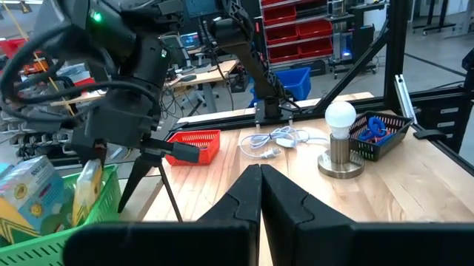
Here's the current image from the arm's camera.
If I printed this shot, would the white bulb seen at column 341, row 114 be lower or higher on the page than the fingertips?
higher

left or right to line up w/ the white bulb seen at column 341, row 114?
right

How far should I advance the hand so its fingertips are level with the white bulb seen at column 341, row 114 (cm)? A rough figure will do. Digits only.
36

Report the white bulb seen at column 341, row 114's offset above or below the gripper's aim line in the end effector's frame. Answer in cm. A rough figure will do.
down 7

